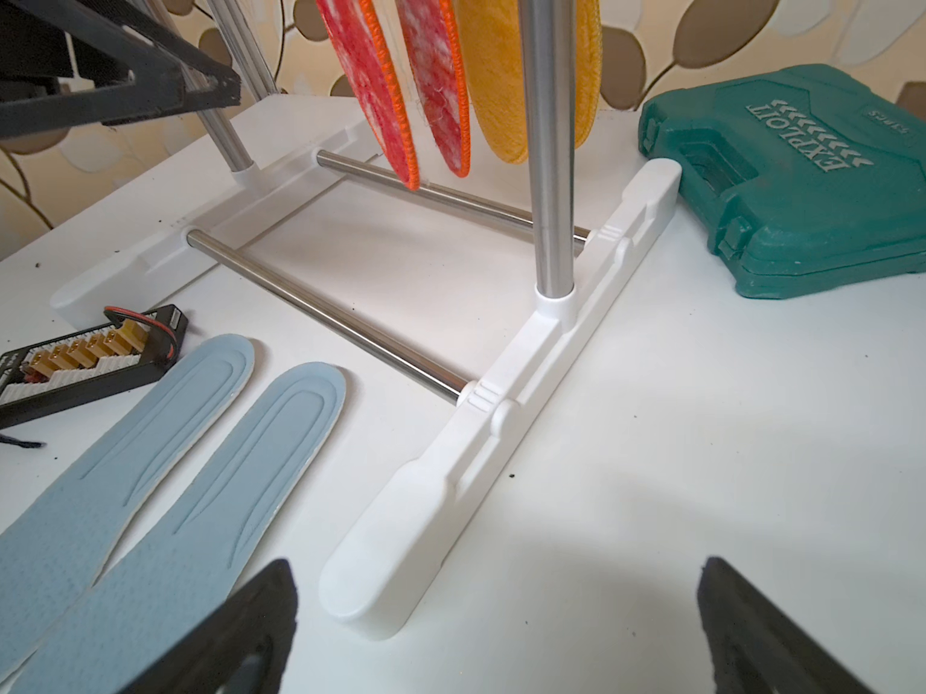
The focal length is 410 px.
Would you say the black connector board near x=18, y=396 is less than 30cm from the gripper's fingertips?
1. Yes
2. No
2. No
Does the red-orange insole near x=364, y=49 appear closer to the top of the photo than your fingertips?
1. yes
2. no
1. yes
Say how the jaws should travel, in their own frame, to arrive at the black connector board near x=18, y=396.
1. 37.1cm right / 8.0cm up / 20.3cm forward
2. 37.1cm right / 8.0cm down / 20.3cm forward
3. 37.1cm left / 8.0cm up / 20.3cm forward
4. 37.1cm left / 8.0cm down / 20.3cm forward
4. 37.1cm left / 8.0cm down / 20.3cm forward
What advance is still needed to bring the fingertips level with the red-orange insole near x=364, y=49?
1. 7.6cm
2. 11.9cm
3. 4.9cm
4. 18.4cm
4. 18.4cm
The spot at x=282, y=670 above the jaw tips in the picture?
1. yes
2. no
2. no
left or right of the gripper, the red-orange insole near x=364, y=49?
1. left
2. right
1. left
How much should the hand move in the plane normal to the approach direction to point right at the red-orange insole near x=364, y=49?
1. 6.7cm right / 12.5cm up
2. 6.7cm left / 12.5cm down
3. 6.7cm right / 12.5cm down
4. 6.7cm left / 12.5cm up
4. 6.7cm left / 12.5cm up
